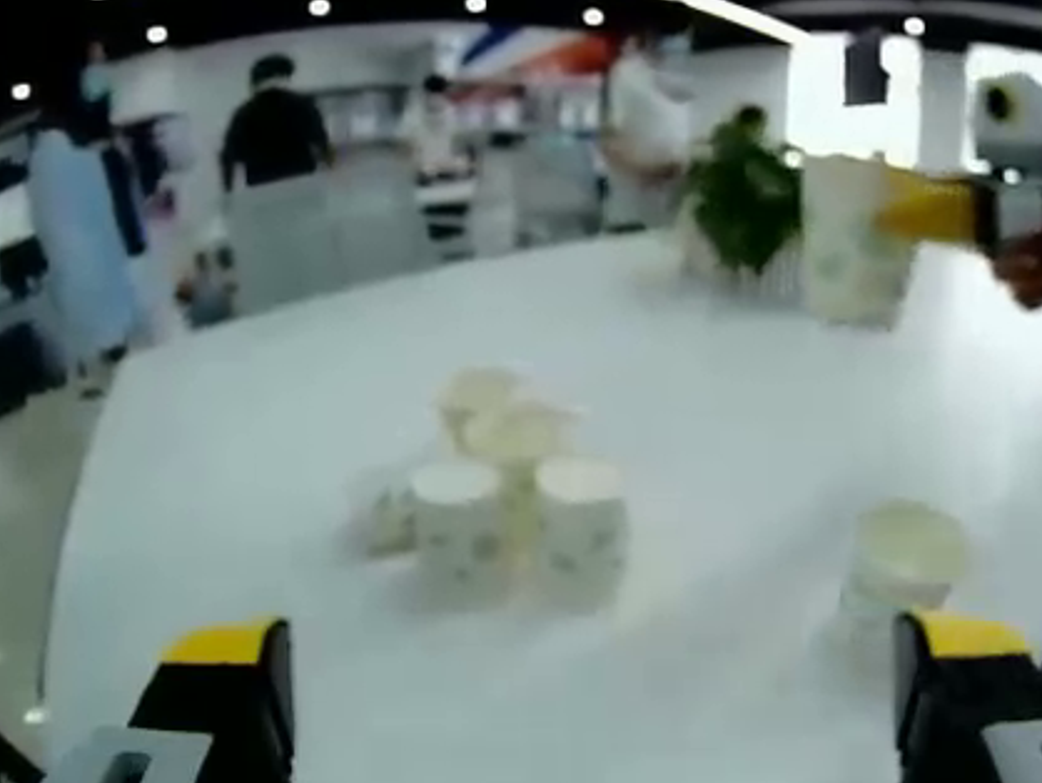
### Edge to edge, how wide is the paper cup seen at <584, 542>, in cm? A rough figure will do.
Around 5 cm across.

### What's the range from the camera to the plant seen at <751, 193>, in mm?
The depth is 748 mm.

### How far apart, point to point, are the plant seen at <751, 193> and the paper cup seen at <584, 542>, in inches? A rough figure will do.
Around 26 in, point to point.

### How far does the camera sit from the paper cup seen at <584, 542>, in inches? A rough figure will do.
Maybe 11 in.

